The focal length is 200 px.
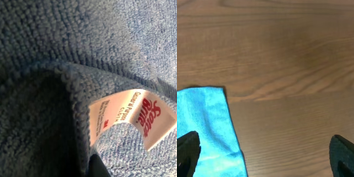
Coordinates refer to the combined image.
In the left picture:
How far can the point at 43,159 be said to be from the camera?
0.075 m

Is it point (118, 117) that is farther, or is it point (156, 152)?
point (156, 152)

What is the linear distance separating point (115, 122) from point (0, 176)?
55 millimetres

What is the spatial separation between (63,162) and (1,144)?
29 millimetres

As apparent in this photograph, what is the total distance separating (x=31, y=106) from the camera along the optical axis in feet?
0.220

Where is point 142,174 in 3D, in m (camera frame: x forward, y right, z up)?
(0.127, 0.034, -0.055)

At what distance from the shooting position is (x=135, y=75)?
9.9 cm

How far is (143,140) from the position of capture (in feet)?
0.366

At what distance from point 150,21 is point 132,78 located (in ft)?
0.093

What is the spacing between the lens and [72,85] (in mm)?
69

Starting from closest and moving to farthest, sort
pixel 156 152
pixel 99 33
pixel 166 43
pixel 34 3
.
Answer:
pixel 34 3 → pixel 99 33 → pixel 166 43 → pixel 156 152

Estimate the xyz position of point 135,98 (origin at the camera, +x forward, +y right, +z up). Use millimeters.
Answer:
(96, 22, -5)

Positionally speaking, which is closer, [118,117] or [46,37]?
[46,37]

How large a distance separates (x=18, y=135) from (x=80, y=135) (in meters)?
0.022

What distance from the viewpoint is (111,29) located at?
82mm

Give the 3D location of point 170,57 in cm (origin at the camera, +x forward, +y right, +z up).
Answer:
(11.4, 4.6, 1.7)

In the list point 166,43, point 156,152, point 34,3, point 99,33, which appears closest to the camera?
point 34,3

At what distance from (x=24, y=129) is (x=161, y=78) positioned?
0.267 feet

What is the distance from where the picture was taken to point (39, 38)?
0.065 meters

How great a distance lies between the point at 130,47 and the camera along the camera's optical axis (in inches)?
3.64

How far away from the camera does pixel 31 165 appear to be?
0.237 feet
